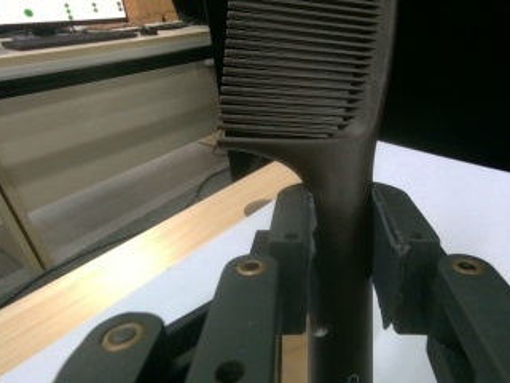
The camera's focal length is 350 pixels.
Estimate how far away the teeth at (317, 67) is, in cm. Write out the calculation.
Real span ≈ 3.7 cm
Endpoints: (225, 62), (367, 70)
Span in the image = √((367 - 225)² + (70 - 62)²) = 142 px
Depth = focal length · real span / span in the image = 350 · 3.7 / 142 = 9.1 cm
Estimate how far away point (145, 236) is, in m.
0.41
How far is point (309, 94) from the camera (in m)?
0.09
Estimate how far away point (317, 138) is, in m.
0.09
